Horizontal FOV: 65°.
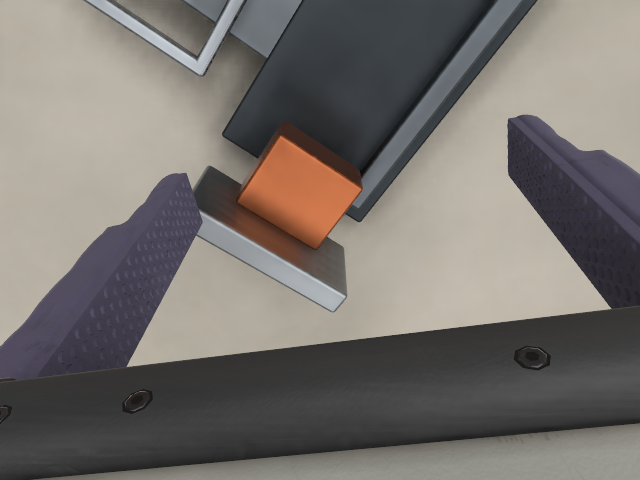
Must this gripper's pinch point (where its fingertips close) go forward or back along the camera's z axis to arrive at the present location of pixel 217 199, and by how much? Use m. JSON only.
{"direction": "forward", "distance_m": 0.050}

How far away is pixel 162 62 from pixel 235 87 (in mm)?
44

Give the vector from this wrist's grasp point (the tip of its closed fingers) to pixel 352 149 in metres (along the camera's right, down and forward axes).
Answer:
(0.008, -0.025, 0.086)

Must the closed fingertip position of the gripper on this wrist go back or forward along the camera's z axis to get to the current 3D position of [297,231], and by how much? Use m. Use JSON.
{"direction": "forward", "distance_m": 0.064}

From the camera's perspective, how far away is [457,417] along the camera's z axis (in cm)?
6.4

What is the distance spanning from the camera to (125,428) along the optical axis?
73 millimetres

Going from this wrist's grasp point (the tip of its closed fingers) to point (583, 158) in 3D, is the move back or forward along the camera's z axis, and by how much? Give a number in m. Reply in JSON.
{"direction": "back", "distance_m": 0.059}

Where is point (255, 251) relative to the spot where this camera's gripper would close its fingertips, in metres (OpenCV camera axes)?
(-0.042, 0.033, 0.042)

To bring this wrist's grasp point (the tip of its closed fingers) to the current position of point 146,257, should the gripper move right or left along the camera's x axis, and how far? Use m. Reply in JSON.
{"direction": "left", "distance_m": 0.066}

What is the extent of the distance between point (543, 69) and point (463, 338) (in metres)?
0.267

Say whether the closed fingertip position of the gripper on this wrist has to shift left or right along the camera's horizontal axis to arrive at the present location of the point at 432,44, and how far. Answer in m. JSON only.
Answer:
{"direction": "right", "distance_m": 0.049}

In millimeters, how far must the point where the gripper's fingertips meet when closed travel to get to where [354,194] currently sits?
55

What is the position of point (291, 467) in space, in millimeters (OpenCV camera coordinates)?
(-3, 28, 61)

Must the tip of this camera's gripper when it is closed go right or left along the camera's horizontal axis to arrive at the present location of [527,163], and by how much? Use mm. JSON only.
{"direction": "right", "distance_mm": 62}

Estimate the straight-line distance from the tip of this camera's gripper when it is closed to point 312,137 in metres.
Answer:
0.090

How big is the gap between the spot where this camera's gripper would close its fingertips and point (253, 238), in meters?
0.065

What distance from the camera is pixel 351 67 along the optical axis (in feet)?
0.891

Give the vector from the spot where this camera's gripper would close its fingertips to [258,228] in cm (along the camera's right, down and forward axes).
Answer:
(-4.2, 2.1, 5.3)

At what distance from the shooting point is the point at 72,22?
28.3 centimetres

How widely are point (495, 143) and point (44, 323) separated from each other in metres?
0.271
